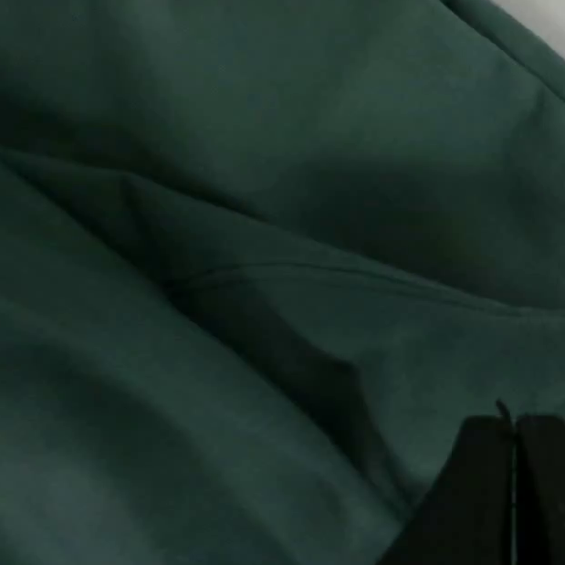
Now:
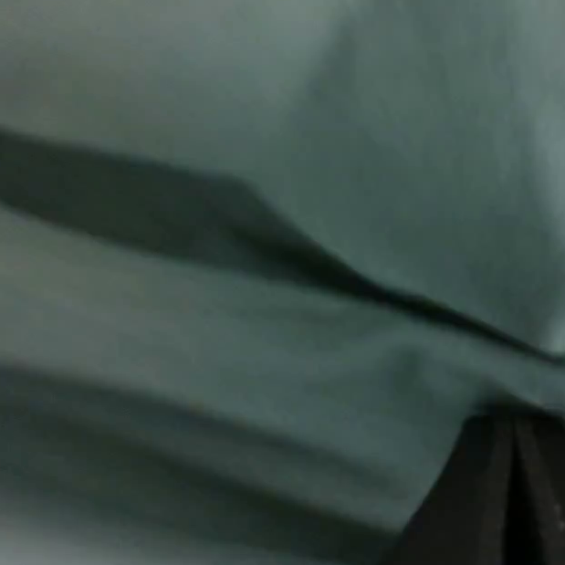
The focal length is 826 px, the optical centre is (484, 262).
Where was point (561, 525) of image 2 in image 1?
on the gripper
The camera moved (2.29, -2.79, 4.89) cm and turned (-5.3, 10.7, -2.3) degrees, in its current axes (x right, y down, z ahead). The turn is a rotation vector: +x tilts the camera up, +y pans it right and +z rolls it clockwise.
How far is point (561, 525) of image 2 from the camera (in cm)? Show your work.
Match in image 1: it moves with the camera, so can't triangulate
Depth by eye ≈ 8.5 cm
